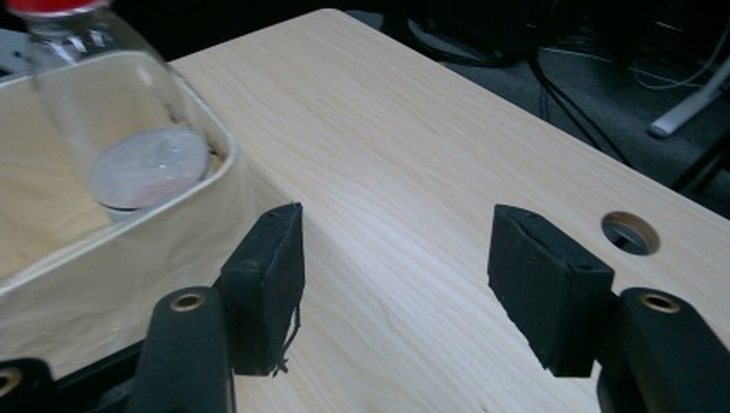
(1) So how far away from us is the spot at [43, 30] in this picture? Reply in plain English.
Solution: Looking through the camera, the spot at [43, 30] is about 5.2 inches away.
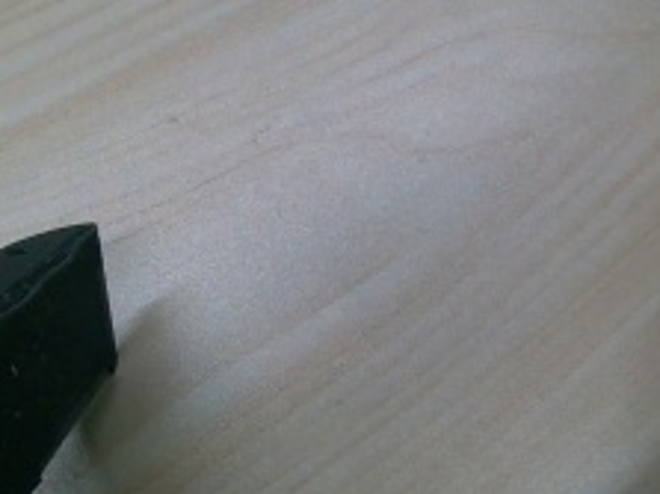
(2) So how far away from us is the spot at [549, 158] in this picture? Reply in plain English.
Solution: Looking through the camera, the spot at [549, 158] is about 4.6 inches away.
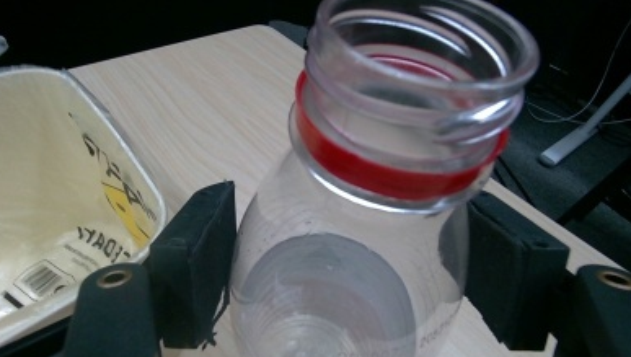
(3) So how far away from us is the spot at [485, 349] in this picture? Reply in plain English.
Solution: Looking through the camera, the spot at [485, 349] is about 10.9 inches away.
